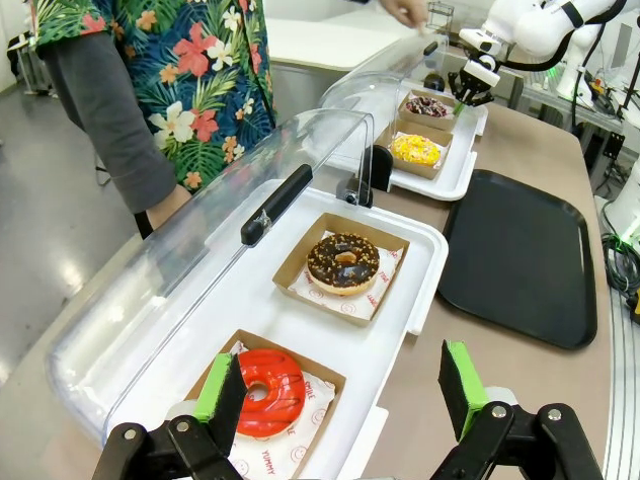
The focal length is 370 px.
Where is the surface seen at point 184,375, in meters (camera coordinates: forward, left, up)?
(0.374, 0.152, -0.151)

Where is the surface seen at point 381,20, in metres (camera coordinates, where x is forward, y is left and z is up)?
(1.786, -0.341, 1.228)

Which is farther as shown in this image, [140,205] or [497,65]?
[497,65]

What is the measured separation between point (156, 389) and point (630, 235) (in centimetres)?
105.2

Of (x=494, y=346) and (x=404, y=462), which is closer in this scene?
(x=404, y=462)

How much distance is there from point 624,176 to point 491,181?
2.149 m

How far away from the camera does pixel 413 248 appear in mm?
508

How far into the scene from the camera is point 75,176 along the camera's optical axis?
6.822 ft

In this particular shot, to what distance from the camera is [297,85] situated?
1.149 meters

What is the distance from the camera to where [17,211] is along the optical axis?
184.7 cm

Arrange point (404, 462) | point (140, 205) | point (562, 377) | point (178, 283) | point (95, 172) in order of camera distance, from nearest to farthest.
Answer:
1. point (178, 283)
2. point (404, 462)
3. point (562, 377)
4. point (140, 205)
5. point (95, 172)

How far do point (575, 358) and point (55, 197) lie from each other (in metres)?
2.594

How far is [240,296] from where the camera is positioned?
0.454 m

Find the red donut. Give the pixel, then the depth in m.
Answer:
[265, 380], 0.339 m

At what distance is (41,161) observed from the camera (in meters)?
2.277

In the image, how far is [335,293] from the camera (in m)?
0.436

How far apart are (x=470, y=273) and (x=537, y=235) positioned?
17.5 cm

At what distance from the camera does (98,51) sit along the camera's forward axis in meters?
0.356
